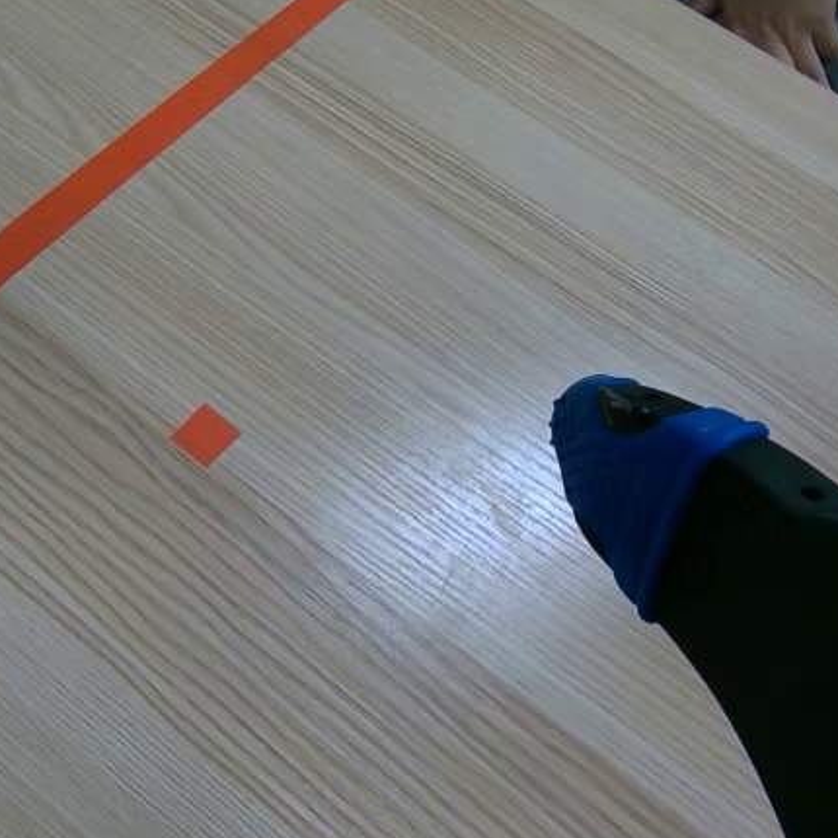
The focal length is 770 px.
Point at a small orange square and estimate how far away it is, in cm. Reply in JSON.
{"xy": [203, 431], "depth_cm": 29.9}
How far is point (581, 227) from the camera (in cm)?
37.2
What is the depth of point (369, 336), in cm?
32.8
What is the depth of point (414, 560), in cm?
29.1
